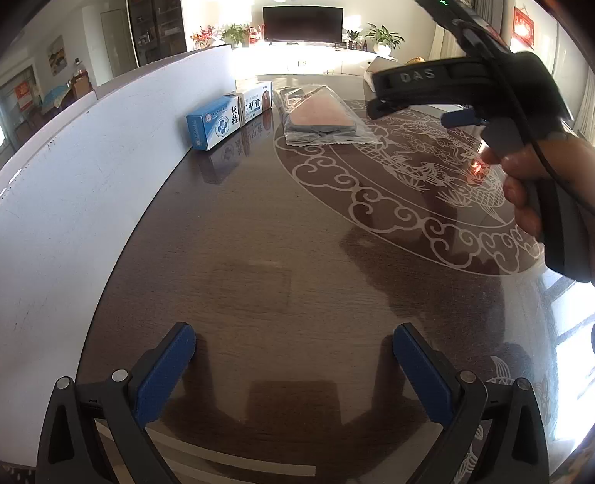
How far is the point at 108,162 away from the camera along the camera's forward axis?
11.4 centimetres

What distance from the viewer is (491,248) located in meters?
0.150

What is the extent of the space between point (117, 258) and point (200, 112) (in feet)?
0.502

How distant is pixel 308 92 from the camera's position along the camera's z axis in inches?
12.10

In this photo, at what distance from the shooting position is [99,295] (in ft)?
0.383

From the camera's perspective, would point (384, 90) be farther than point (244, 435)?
Yes

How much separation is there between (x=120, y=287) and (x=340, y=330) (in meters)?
0.143

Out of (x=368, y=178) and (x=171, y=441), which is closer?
(x=171, y=441)

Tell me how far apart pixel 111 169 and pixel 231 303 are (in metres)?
0.124

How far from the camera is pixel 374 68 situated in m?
0.403

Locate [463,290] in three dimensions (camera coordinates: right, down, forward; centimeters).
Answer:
(11.0, 3.0, 12.7)

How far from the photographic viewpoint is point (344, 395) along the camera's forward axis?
9.4cm

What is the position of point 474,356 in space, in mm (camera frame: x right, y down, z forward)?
(107, 66, 100)

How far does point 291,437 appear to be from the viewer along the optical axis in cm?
8.1

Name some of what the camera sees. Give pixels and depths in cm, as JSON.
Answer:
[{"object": "blue box", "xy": [215, 123], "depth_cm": 20.9}, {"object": "bagged phone case", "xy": [319, 115], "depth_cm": 24.9}]

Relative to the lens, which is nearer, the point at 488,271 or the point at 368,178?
the point at 488,271

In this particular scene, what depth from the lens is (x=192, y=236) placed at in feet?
0.500

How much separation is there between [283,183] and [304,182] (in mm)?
17
